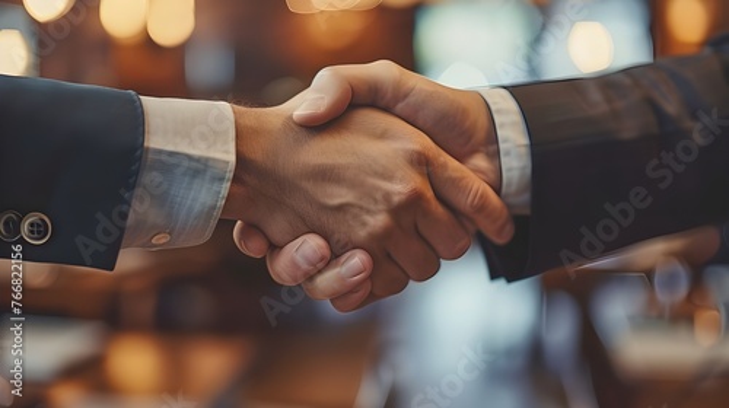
Relative to the camera, the white dress shirt cuff seen at (181, 172) sits at a depth of 661 millimetres.
From one end to the other, the white dress shirt cuff seen at (181, 172) is roughly 80 millimetres.
